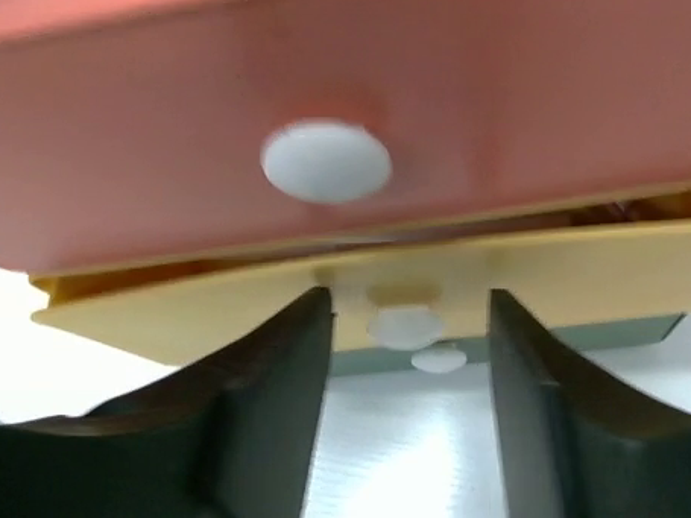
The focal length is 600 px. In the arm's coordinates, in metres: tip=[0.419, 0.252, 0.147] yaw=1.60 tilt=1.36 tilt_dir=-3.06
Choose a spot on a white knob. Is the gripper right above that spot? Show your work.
White knob: at (321, 160)
Spot straight below the gripper: (407, 304)
Offset right in the picture ≈ -0.002 m
Offset up in the picture ≈ 0.005 m
Picture right, in the arm's axes = (cos(yaw), sin(yaw)) = (cos(1.60), sin(1.60)) = (-0.029, 1.000)
Picture up, in the arm's axes = (-sin(yaw), cos(yaw)) = (-1.000, -0.029)
Move = offset right × picture right + offset up × picture up = -0.002 × (-0.029, 1.000) + 0.005 × (-1.000, -0.029) = (-0.005, -0.002) m
Goal = tip + move = (0.419, 0.252) + (-0.005, -0.002) = (0.414, 0.250) m
Distance to move = √((-0.005)² + (-0.002)²) = 0.005 m
Lined up (within 0.02 m)? 0.005 < 0.02, so yes
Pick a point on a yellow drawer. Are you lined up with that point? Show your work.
Yellow drawer: at (672, 263)
Spot straight below the gripper: (407, 304)
Offset right in the picture ≈ 0.065 m
Offset up in the picture ≈ 0.010 m
Picture right, in the arm's axes = (cos(yaw), sin(yaw)) = (cos(1.60), sin(1.60)) = (-0.029, 1.000)
Picture up, in the arm's axes = (-sin(yaw), cos(yaw)) = (-1.000, -0.029)
Move = offset right × picture right + offset up × picture up = 0.065 × (-0.029, 1.000) + 0.010 × (-1.000, -0.029) = (-0.012, 0.065) m
Goal = tip + move = (0.419, 0.252) + (-0.012, 0.065) = (0.407, 0.317) m
Distance to move = √((-0.012)² + 0.065²) = 0.066 m
Lined up (within 0.02 m)? 0.066 ≥ 0.02, so no
